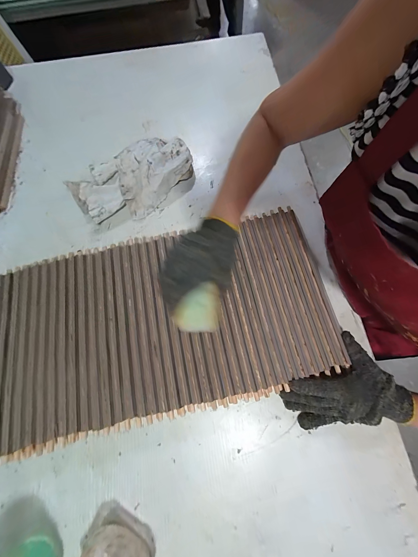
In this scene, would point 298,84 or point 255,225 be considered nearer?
point 298,84

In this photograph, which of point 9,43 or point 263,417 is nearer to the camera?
point 263,417

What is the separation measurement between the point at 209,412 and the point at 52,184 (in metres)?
0.619

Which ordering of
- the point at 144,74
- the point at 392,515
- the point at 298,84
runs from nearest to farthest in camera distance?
the point at 298,84, the point at 392,515, the point at 144,74

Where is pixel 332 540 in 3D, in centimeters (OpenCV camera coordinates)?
(18.5, 38.0, 34.1)

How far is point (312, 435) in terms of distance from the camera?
0.369 m

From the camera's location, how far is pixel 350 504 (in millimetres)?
352

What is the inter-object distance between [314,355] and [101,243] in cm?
47.1

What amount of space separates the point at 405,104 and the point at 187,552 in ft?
1.933

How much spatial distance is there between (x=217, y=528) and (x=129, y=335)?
317mm

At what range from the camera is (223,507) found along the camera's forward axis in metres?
0.362

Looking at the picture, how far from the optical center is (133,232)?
1.593 ft

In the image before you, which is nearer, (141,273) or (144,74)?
(141,273)

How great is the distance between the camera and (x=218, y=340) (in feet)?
1.206

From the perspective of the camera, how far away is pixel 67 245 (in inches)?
19.42

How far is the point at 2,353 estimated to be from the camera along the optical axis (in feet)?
1.292

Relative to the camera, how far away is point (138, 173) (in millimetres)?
457

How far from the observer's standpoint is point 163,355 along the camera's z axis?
14.53 inches

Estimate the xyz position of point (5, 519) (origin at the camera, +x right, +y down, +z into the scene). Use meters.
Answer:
(-0.308, 0.363, 0.378)

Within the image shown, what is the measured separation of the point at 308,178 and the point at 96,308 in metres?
0.528

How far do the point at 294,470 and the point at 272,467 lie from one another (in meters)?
0.035

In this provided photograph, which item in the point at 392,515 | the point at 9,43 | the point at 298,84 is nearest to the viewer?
the point at 298,84

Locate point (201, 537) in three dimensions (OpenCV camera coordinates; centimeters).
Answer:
(-0.7, 38.3, 35.6)
